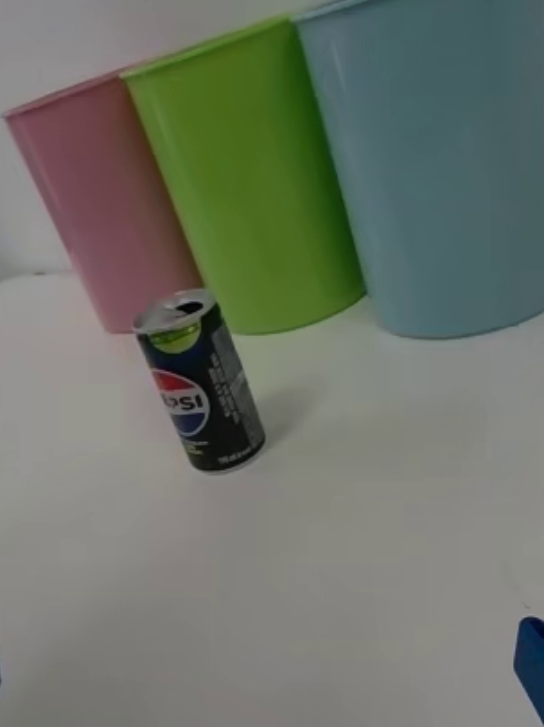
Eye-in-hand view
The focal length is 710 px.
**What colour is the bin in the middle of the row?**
Lime green

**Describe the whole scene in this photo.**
An opened, dark Pepsi can stands on a white surface. Behind it is a row of three bins, pink, lime green and light blue from left to right. Part of a blue object, probably the gripper, shows at the lower right edge.

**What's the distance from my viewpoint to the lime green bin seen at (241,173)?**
54.6 cm.

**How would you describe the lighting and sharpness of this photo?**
The photo is rather dim and slightly soft, though the main objects are still easy to make out.

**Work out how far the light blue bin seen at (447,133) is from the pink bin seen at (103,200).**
32.7 cm.

